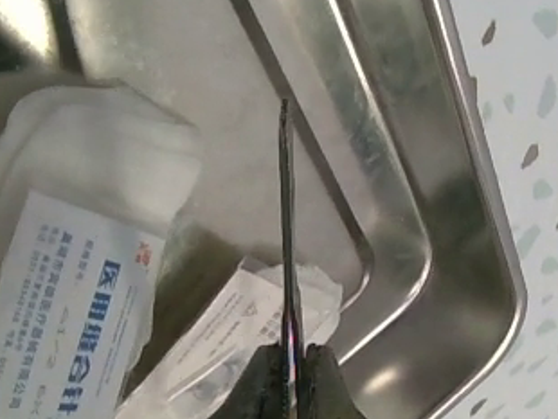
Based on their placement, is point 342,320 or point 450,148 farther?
point 342,320

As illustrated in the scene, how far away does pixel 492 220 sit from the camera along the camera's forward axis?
219 mm

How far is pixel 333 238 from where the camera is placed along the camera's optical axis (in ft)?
0.81

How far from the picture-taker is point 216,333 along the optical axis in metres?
0.22

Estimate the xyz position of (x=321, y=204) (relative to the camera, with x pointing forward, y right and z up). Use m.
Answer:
(0.238, 0.015, 0.002)

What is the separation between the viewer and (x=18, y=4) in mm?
165

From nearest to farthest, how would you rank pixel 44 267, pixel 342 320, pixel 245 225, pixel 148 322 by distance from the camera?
pixel 44 267 → pixel 148 322 → pixel 245 225 → pixel 342 320

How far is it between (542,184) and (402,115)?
10.4cm

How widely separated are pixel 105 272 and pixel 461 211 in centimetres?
11.8

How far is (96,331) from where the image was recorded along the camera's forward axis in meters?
0.18

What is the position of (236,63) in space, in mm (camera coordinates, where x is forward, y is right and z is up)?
(198, -11, 40)

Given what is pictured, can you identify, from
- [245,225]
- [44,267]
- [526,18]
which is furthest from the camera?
[526,18]

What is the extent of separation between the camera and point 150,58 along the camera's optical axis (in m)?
0.19

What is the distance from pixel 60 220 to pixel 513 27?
0.561 ft

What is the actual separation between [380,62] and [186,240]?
0.262 feet

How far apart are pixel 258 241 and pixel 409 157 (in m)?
0.06

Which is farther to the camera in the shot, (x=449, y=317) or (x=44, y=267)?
(x=449, y=317)

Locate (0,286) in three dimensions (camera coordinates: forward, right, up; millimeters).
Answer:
(160, -61, -17)

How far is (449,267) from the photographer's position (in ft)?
0.90

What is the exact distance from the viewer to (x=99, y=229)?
0.18 metres

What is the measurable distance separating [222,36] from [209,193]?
0.05m

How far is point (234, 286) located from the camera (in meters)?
0.22
